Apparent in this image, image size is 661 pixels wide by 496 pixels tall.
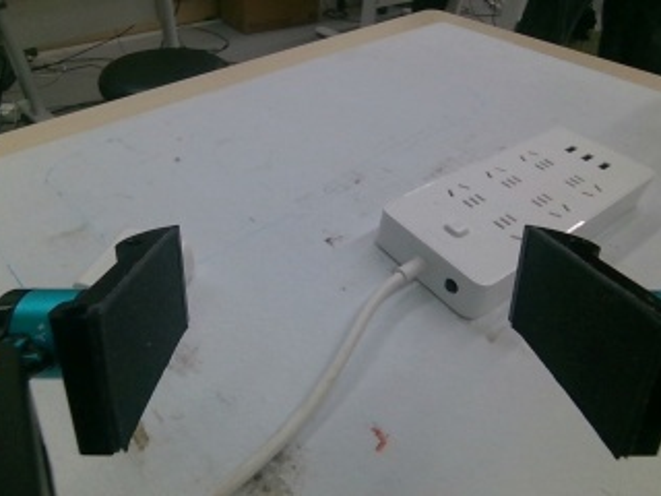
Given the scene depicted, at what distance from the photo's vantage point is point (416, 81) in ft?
1.703

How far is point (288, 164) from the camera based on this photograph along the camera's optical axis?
14.73 inches

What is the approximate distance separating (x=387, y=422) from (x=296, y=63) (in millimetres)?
445

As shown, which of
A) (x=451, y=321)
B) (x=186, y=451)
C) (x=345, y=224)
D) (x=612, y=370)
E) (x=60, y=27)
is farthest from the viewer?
(x=60, y=27)

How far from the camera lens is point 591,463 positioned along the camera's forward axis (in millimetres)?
211

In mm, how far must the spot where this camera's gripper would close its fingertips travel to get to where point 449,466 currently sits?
138

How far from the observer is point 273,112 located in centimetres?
43.9

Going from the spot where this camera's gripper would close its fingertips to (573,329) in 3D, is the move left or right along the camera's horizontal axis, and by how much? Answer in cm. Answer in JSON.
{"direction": "right", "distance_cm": 4.1}

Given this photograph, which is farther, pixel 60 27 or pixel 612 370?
pixel 60 27

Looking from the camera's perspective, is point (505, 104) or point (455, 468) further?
point (505, 104)

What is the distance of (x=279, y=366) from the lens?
0.234m

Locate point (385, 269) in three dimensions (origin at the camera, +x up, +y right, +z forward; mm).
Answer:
(-14, 35, 293)

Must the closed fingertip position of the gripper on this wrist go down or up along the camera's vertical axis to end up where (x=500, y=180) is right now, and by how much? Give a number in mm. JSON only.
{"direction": "up", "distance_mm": 55}

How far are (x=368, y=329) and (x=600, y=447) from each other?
0.124 meters

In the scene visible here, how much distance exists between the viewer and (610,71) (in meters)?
0.589

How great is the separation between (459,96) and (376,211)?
0.240 meters

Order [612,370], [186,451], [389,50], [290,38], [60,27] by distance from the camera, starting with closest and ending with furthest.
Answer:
[612,370] < [186,451] < [389,50] < [60,27] < [290,38]

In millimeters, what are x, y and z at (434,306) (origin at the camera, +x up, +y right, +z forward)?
(-35, 62, 273)

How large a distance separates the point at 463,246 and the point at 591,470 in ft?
0.412

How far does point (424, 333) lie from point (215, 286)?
4.97 inches

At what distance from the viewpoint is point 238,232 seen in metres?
0.307

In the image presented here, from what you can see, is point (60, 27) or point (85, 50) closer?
point (60, 27)

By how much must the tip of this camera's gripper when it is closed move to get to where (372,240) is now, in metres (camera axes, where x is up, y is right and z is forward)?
(0.012, 0.025, 0.198)

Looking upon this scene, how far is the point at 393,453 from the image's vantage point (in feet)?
0.677

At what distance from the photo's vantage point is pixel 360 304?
270 millimetres

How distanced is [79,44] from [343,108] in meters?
2.242

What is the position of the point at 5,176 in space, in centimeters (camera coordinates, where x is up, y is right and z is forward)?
(5.5, -25.1, 33.3)
